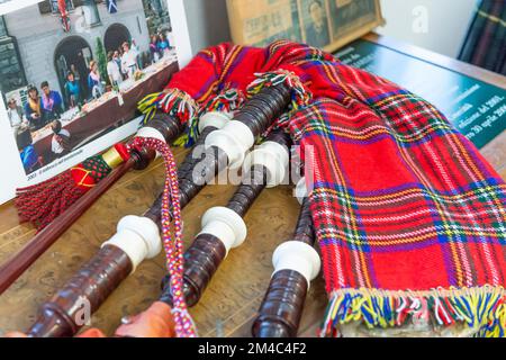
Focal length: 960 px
How far does the wooden drone pipe near column 97, row 289 sit from the red cord tassel near column 52, row 196 in inches? No need to be exact. Answer: 8 in
please estimate depth for the red cord tassel near column 52, row 196
Answer in inches. No need to be exact. Answer: 47 in
Estimate the distance between the camera and the white ferrule ring near column 136, row 239. Answer in inches. No need to be exact. Answer: 43 in
Could you work out the distance between the white ferrule ring near column 136, row 239 and pixel column 232, row 182 in inches? No need to be exact. Answer: 9 in
Find the depth of the wooden drone pipe near column 97, row 289. Answer in inches. No need to be exact. Answer: 41 in
Taking depth into account, what's the distance between pixel column 472, row 279 and pixel column 458, row 189 in inches? No need to be exact. Answer: 7 in
Pixel column 232, row 182 vs pixel column 472, row 279: is the first one nearer the camera? True or false? Answer: false
How far away does pixel column 458, row 189 sit from the point where this was shot in inches? No need to be exact. Answer: 48 in
